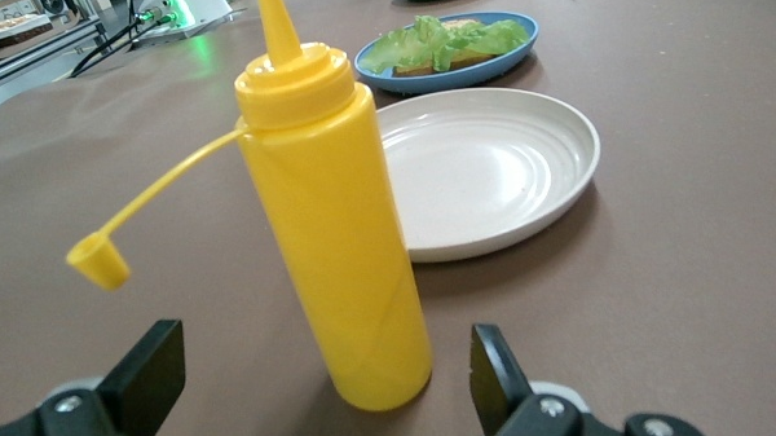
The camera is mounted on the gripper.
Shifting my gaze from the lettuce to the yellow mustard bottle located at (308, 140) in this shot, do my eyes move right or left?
left

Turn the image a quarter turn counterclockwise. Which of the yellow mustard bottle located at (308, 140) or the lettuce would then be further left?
the lettuce

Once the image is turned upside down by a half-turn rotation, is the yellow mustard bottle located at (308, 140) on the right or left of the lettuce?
right

